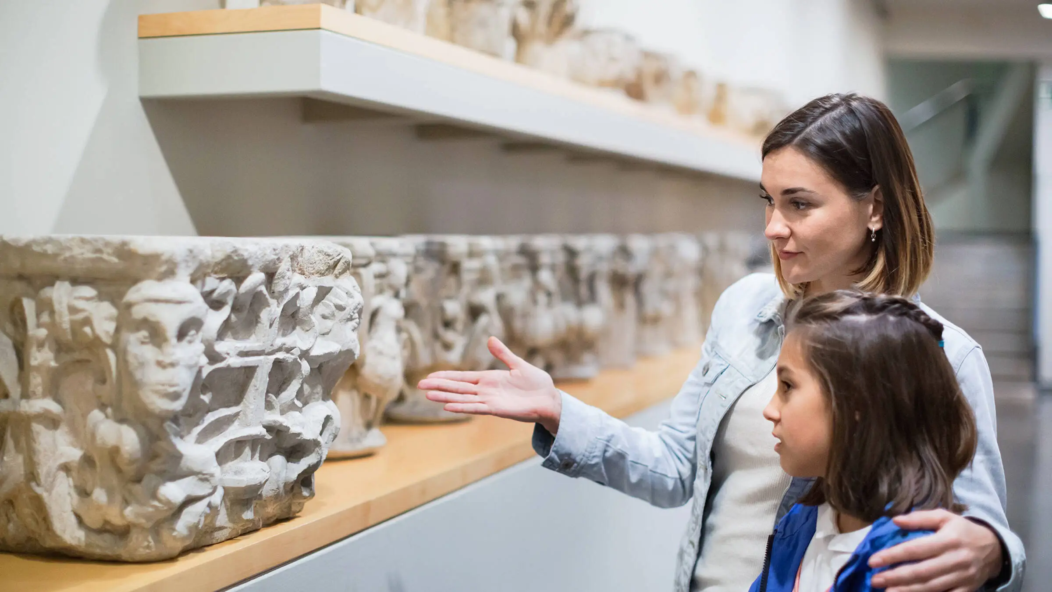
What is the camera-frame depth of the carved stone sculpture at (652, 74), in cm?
430.5
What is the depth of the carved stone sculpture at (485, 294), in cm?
285.7
